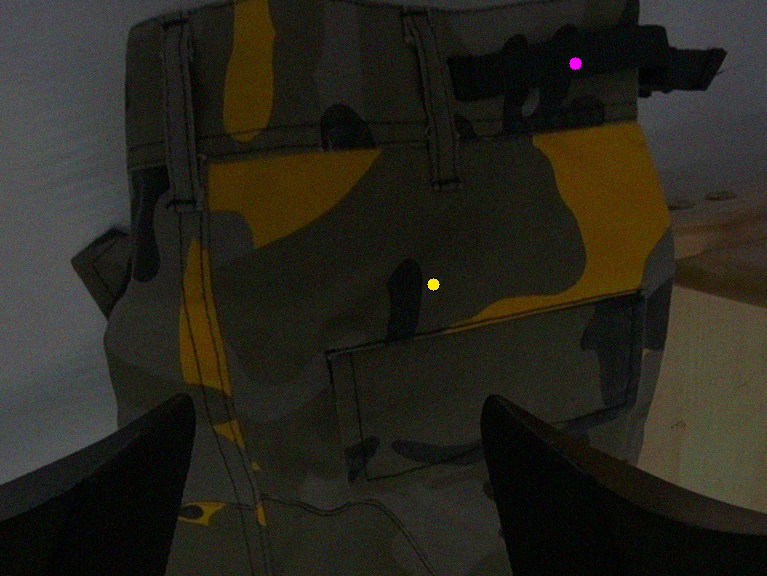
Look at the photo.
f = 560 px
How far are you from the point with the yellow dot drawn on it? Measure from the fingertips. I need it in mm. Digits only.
65
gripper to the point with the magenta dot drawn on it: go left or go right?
right
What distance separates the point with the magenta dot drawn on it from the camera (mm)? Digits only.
191
